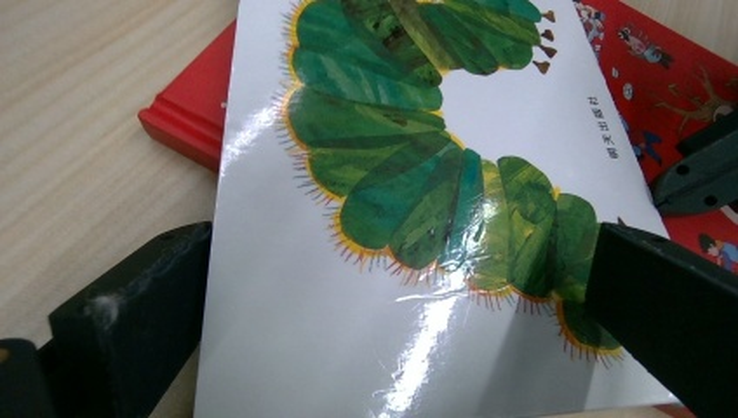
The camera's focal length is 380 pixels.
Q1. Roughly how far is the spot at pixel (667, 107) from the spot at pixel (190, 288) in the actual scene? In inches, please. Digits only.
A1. 8

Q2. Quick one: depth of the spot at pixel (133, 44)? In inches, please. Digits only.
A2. 5

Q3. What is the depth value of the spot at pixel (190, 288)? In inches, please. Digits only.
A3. 3

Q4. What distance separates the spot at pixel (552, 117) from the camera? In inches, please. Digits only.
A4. 4

